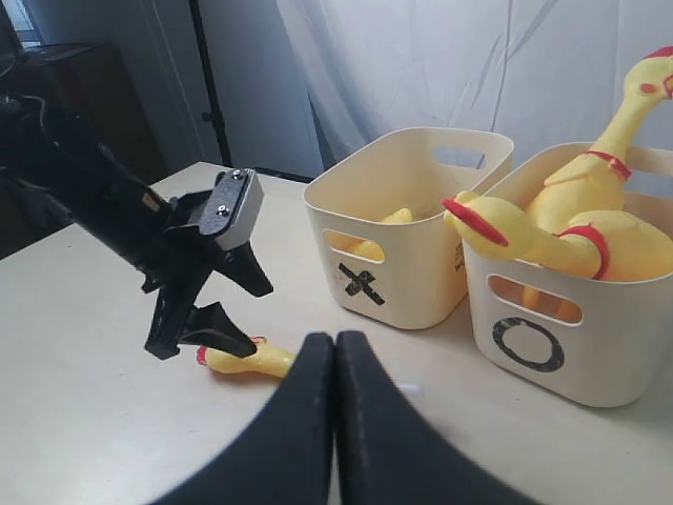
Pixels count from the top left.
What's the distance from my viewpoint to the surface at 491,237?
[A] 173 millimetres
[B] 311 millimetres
[B] 311 millimetres
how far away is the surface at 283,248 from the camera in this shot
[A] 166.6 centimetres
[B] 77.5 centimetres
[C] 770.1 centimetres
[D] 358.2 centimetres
[B] 77.5 centimetres
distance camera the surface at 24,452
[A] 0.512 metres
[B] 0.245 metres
[A] 0.512 metres
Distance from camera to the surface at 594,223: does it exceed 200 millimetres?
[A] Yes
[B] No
[A] Yes
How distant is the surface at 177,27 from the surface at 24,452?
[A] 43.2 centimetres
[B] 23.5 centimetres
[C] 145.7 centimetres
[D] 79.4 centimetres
[C] 145.7 centimetres
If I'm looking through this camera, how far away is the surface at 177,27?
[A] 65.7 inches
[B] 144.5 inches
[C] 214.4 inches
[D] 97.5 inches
[A] 65.7 inches
